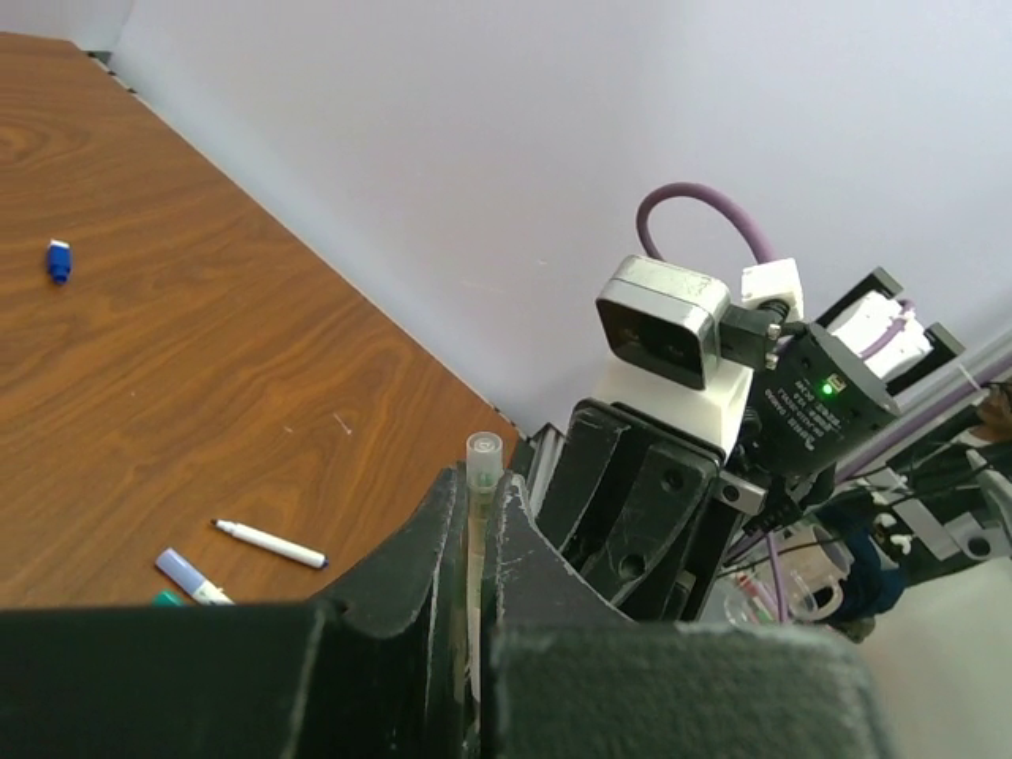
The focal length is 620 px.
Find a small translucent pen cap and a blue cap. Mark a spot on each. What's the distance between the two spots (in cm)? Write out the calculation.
Small translucent pen cap: pixel (483, 443), depth ≈ 13.5 cm
Blue cap: pixel (169, 562), depth ≈ 37.1 cm
Difference in the image plane ≈ 22.4 cm
Depth difference = 37.1 - 13.5 = 23.6 cm
Total distance = sqrt(difference in the image plane^2 + depth difference^2) = sqrt(22.4^2 + 23.6^2) = 32.5 cm
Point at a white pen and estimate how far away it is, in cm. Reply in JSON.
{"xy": [244, 533], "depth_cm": 42.2}
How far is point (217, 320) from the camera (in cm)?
55.6
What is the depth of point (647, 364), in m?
0.233
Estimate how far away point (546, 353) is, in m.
0.820
